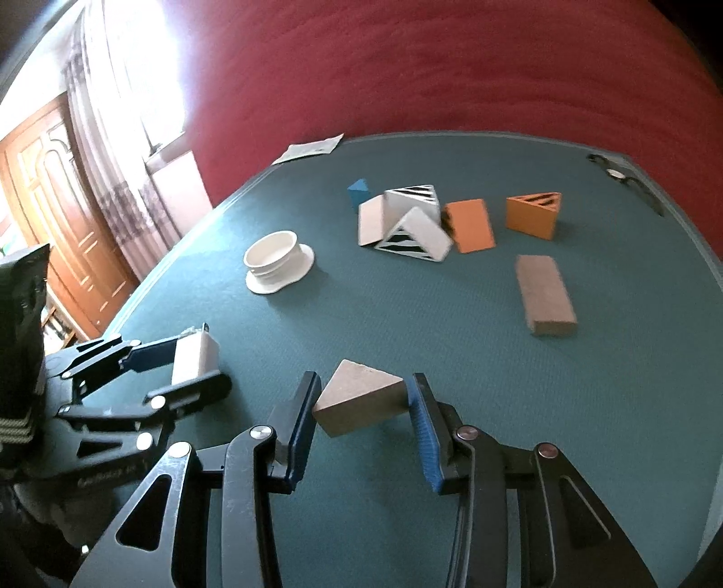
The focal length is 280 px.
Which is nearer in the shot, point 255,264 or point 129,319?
point 255,264

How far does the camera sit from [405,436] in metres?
0.121

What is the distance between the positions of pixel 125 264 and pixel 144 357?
2.005 m

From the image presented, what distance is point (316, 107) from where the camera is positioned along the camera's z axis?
49.6cm

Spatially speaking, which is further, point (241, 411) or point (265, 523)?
point (241, 411)

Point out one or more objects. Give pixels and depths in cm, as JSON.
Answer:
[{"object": "grey block", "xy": [545, 293], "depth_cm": 14.1}]

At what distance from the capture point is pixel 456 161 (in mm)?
332

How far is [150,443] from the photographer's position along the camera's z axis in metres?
0.079

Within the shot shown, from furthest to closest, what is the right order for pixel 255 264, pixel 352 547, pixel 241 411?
pixel 255 264, pixel 241 411, pixel 352 547

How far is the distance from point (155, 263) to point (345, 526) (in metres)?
2.123

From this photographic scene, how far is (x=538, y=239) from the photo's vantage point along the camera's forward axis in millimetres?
192

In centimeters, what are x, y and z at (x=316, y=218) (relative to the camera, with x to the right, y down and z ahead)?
(-5.0, -9.5, 28.7)

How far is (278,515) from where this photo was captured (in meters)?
0.103

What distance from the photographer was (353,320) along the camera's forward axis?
0.583 ft

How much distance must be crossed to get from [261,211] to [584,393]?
390 mm

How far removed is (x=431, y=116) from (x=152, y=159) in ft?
5.503

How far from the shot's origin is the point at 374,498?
103mm

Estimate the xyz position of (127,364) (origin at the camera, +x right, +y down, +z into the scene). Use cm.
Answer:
(-15.8, 3.8, 13.5)
